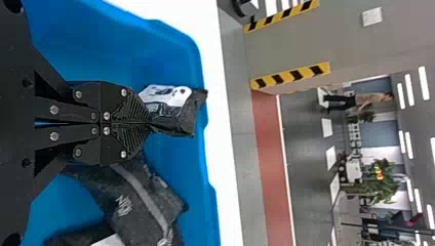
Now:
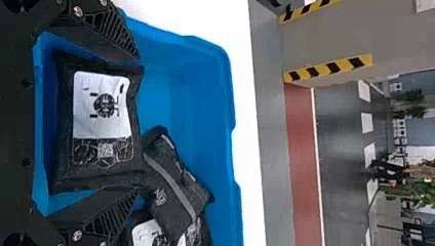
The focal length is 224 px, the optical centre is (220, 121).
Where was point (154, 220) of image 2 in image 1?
[115, 236]
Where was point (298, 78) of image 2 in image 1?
[264, 85]
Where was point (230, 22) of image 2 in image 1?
[198, 18]
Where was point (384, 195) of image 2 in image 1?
[345, 194]
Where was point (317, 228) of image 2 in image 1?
[288, 231]
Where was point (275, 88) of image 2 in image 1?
[243, 95]
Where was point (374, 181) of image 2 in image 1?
[336, 182]
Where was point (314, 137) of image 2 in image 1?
[281, 142]
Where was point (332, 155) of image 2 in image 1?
[298, 158]
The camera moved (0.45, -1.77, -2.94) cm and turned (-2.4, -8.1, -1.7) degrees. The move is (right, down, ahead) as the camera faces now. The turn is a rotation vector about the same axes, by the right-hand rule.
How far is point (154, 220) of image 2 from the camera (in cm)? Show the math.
Same point in image 1: (115, 236)
Lens distortion: small
Corrected for the turn = (115, 236) rotated by (2.4, 8.1, 1.7) degrees = (150, 216)
Parallax in x = 150 − 154 = -4 px, too small to triangulate
Depth by eye ≈ 26.6 cm
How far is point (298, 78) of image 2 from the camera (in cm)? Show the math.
Same point in image 1: (264, 85)
Lens distortion: small
Corrected for the turn = (264, 85) rotated by (2.4, 8.1, 1.7) degrees = (300, 76)
Parallax in x = 300 − 298 = 2 px, too small to triangulate
Depth by eye ≈ 231.1 cm
